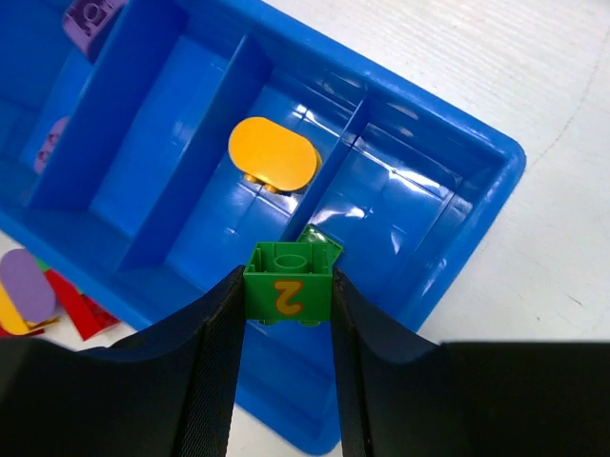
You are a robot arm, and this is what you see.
What's the depth to point (373, 149)? In mm, please. The camera is 269 millimetres from point (373, 149).
Looking at this photo, what's the depth of point (331, 69)? In mm, please. About 207 millimetres.
Out of point (176, 286) and point (176, 336), which one is the farther away? Point (176, 286) is more distant.
Estimate how far from the lens point (50, 297) is. In mm, please. I'd say 291 millimetres.
Is point (271, 211) out past 200 millimetres from the camera? Yes or no? Yes
